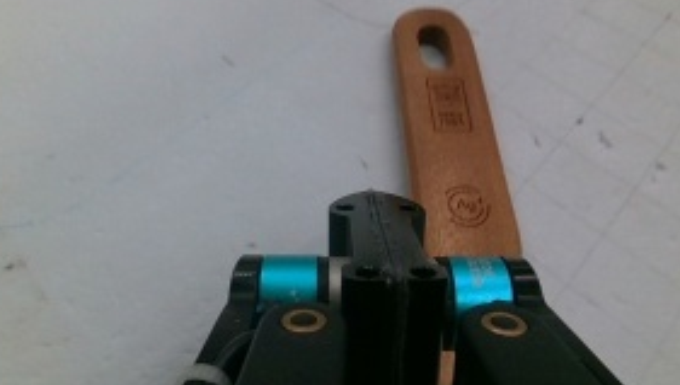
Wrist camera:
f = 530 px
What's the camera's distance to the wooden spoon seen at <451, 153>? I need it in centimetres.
Approx. 14.0 centimetres.
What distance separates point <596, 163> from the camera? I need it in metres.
Approx. 0.153 metres.
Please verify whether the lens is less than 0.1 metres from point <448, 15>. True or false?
False.
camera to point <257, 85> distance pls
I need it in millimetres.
Approx. 161 millimetres.
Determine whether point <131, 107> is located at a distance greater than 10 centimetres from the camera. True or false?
True.
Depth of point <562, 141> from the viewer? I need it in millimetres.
Approx. 157 millimetres.
